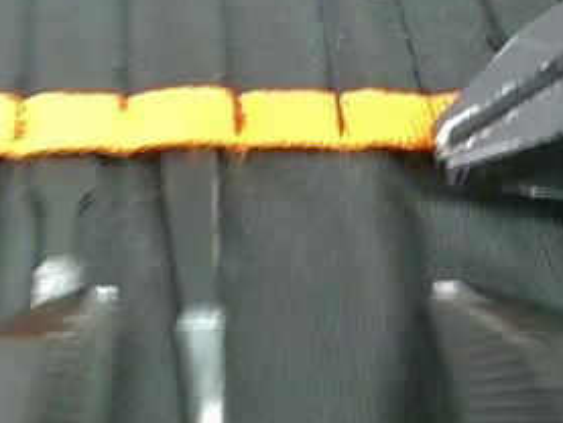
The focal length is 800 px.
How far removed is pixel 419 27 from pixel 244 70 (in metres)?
0.04

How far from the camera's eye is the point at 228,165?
0.12m

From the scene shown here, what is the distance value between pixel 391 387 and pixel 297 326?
0.048 ft

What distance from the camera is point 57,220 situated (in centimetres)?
11.1

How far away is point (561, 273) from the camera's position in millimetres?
124

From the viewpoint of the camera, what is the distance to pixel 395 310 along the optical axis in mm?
114

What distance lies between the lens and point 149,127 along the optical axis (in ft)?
0.40

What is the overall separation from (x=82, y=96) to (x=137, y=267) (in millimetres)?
30

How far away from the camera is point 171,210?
0.12 m

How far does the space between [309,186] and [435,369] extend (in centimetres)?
3.3

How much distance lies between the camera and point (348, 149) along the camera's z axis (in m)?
0.13

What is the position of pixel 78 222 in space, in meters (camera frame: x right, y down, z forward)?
(-0.029, 0.002, 0.112)

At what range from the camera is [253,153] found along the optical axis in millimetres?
125

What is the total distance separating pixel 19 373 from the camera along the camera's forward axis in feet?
0.29

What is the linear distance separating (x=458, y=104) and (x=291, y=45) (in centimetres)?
3.0

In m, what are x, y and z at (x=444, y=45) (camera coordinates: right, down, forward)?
(0.028, -0.029, 0.145)

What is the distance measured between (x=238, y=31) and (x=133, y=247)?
0.152 feet

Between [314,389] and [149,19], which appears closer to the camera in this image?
[314,389]

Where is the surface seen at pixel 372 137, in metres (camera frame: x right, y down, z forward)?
(0.014, -0.012, 0.129)
